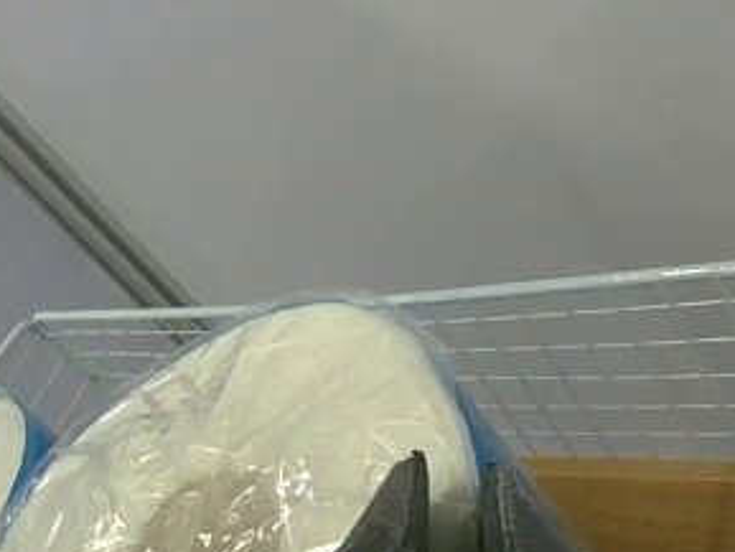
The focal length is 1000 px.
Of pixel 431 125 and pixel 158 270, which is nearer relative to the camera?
pixel 431 125

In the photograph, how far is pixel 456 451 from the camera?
156 mm

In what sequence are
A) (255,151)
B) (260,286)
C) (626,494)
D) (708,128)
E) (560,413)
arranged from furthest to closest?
(260,286)
(560,413)
(255,151)
(708,128)
(626,494)

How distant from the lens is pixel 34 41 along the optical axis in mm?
705

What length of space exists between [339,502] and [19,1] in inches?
23.66

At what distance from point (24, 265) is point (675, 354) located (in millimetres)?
506

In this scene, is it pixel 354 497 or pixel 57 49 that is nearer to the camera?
pixel 354 497

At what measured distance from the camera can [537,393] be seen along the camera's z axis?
0.734 meters

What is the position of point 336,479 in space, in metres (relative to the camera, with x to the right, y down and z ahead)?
(-0.005, 0.034, 0.166)

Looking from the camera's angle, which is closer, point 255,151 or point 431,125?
point 431,125

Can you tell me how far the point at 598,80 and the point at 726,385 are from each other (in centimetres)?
24.2

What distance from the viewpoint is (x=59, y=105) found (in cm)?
75.2

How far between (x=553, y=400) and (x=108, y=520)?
1.885 feet

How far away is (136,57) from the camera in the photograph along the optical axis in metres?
0.665

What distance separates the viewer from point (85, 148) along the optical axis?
0.782 metres

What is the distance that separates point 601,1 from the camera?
0.471 meters

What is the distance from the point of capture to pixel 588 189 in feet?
1.862

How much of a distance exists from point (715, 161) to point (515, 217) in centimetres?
14.1

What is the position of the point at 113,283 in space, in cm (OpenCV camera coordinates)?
(-21.3, 0.8, 87.0)

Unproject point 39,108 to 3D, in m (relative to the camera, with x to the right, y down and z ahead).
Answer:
(-0.239, -0.122, 0.768)

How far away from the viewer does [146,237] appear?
0.845 m

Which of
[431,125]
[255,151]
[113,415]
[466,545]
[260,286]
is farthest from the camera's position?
[260,286]

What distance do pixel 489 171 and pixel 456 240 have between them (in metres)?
0.075
